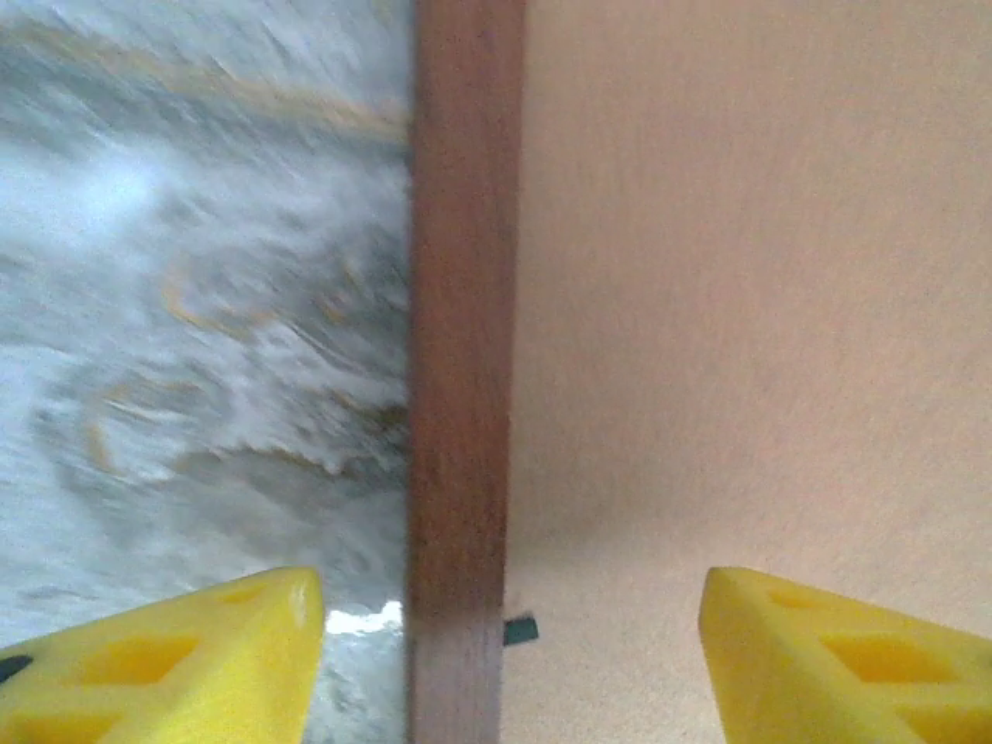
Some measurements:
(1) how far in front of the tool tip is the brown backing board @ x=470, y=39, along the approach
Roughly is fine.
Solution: ~4 cm
